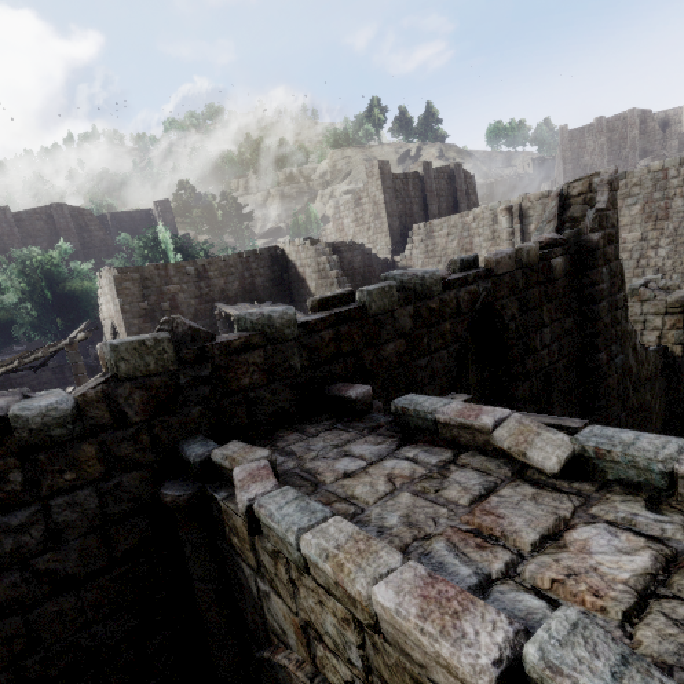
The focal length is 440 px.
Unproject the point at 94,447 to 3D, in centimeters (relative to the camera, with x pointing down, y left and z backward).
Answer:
(91, 213, -361)

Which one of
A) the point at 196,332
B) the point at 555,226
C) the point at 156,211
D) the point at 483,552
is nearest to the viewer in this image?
the point at 483,552

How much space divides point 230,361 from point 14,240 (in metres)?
42.8

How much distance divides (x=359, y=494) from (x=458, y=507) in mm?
699

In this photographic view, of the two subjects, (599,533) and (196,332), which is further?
(196,332)

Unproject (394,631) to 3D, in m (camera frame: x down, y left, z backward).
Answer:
(1.19, -0.21, -1.72)

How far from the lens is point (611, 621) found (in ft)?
5.81

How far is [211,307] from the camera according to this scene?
24981 mm

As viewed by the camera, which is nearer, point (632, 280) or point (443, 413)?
point (443, 413)

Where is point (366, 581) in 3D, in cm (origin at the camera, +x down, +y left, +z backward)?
(104, -11, -183)

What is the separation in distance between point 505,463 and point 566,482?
1.46 feet

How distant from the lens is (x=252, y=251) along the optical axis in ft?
87.8

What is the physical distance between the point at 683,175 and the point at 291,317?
23.2m

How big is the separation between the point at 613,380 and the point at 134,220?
5219 cm

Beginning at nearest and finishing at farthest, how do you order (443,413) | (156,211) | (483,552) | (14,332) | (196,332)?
(483,552), (443,413), (196,332), (14,332), (156,211)

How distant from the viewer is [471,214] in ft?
93.4

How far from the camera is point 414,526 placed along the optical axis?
261 centimetres

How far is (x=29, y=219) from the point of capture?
37568mm

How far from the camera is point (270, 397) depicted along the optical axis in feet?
15.4

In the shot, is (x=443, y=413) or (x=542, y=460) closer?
(x=542, y=460)

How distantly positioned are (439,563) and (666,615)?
940 mm

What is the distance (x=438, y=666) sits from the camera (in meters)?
1.54

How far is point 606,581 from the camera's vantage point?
6.50ft
